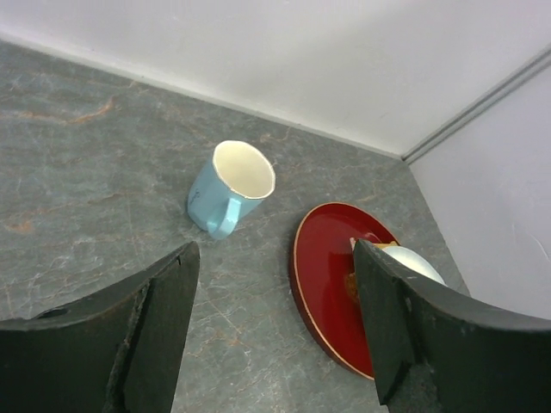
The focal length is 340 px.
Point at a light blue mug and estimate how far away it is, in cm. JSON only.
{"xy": [213, 191], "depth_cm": 38.6}
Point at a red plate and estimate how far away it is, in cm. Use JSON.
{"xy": [322, 264], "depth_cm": 54.7}
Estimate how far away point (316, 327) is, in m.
0.45
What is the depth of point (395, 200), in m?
0.80
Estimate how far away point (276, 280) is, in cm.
48.3
